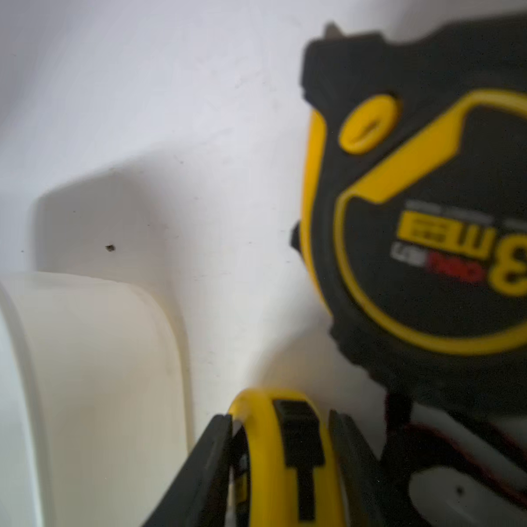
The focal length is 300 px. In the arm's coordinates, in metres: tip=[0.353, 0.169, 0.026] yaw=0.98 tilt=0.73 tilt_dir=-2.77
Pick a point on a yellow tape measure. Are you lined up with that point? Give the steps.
Yellow tape measure: pixel (284, 456)
Spot straight below the gripper: (280, 428)
Error right in the image ~ 0.009 m
Error up in the image ~ 0.001 m
Image right, in the arm's axes = (cos(yaw), sin(yaw)) = (cos(0.98), sin(0.98)) = (0.557, 0.830)
Image up, in the arm's axes = (-sin(yaw), cos(yaw)) = (-0.830, 0.557)
Move = error right * image right + error up * image up = 0.009 * (0.557, 0.830) + 0.001 * (-0.830, 0.557) = (0.004, 0.008) m
New position = tip + move = (0.353, 0.169) + (0.004, 0.008) = (0.357, 0.177) m
Length of the move = sqrt(0.004**2 + 0.008**2) = 0.009 m
Lined up (within 0.02 m)? 0.009 < 0.02, so yes
